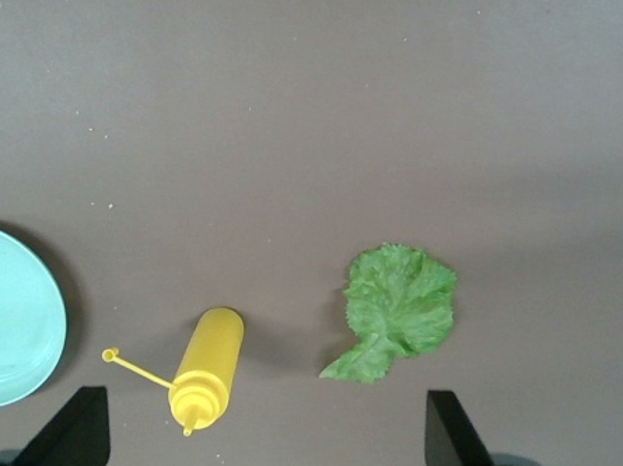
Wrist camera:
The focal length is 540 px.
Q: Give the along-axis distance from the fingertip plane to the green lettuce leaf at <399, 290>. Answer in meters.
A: About 0.376 meters.
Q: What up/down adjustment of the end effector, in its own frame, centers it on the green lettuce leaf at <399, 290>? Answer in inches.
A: Move 2.8 inches down.
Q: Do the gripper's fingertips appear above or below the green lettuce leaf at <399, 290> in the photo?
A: The gripper's fingertips appear below the green lettuce leaf at <399, 290> in the photo.
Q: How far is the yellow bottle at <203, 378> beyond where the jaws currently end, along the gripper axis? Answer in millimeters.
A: About 250 millimeters, forward only.
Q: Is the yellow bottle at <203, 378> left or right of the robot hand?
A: Confirmed: left.
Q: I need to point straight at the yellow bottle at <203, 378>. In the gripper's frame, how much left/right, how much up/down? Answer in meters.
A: The gripper should go 0.069 meters left and 0.106 meters down.
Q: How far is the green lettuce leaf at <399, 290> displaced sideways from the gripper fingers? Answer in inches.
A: 4.2 inches right, approximately.
